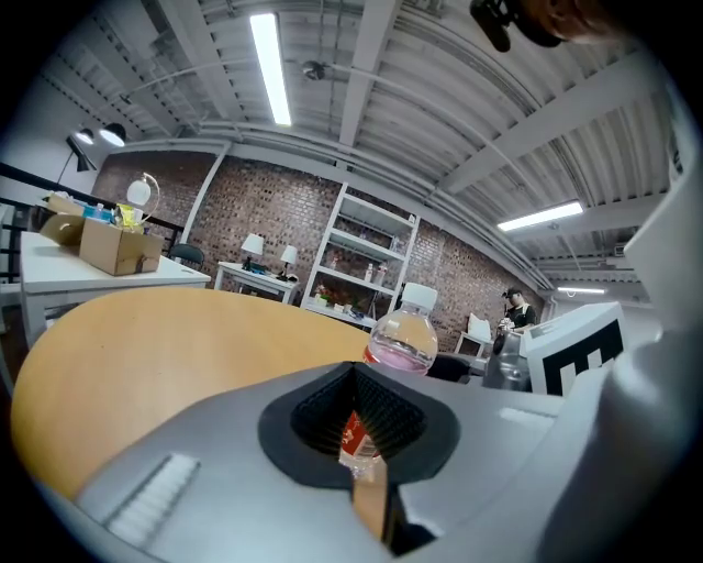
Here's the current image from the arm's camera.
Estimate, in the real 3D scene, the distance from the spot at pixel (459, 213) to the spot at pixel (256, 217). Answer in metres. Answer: 3.17 metres.
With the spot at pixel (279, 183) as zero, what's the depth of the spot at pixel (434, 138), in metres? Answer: -0.63 metres.
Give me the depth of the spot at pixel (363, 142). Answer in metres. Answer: 2.09 metres.
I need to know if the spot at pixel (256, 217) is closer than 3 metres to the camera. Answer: Yes.
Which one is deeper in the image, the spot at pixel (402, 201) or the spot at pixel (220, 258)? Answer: The spot at pixel (402, 201).
